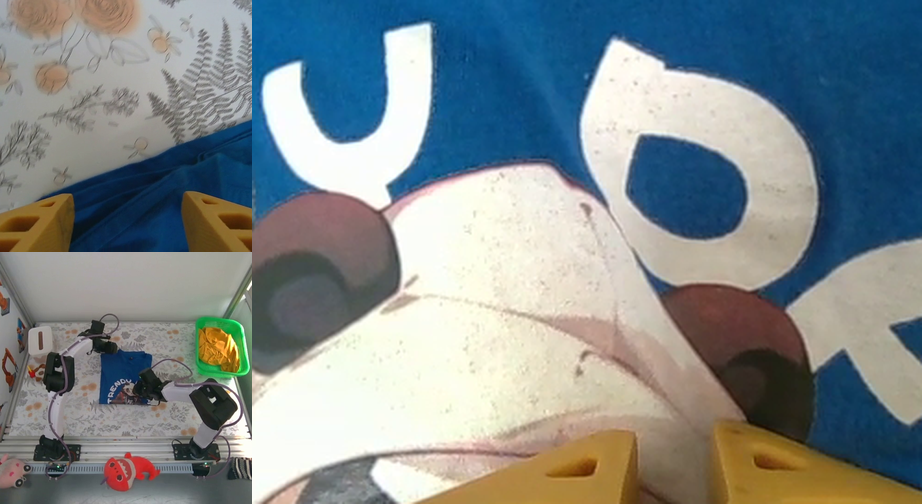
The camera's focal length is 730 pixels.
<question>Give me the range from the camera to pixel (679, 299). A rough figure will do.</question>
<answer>about 10 cm</answer>
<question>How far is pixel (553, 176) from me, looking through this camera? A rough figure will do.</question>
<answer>about 10 cm</answer>
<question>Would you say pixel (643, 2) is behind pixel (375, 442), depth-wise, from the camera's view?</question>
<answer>no</answer>
